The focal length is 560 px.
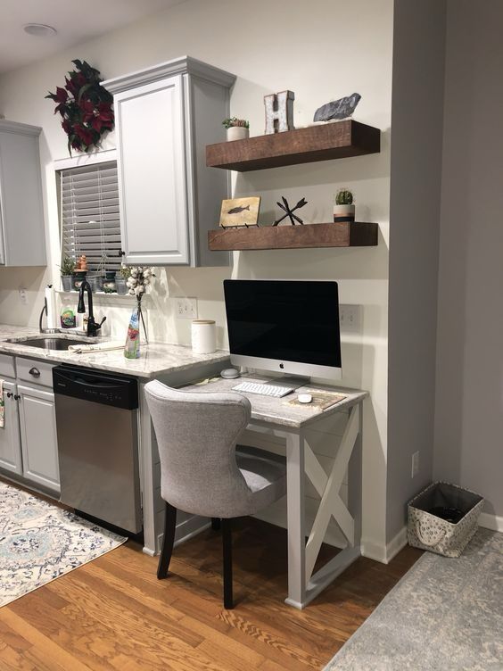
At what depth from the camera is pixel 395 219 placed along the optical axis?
247cm

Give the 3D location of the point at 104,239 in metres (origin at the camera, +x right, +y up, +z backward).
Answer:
(-0.99, 0.65, -3.77)

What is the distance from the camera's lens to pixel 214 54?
9.69ft

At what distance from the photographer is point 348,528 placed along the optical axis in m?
2.61

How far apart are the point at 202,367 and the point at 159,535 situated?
852 millimetres

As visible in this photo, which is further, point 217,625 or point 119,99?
point 119,99

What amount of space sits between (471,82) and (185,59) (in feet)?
4.48

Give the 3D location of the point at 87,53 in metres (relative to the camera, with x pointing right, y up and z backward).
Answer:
(-1.05, 1.80, -3.58)

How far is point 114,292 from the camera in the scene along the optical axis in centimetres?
366

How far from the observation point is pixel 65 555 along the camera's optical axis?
2.70m

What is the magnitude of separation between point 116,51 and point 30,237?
1.43m

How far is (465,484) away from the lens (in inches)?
116

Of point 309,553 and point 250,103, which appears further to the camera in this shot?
point 250,103

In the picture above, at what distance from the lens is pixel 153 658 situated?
2.01 metres

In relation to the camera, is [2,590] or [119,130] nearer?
[2,590]

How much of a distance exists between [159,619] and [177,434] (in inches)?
29.4

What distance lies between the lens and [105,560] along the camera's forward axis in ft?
8.72

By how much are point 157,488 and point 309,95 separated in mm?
1997

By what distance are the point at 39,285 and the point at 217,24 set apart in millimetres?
2312

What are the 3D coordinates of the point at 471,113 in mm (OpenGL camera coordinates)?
(1058, 1067, -2688)

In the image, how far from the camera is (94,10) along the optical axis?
3.14 m
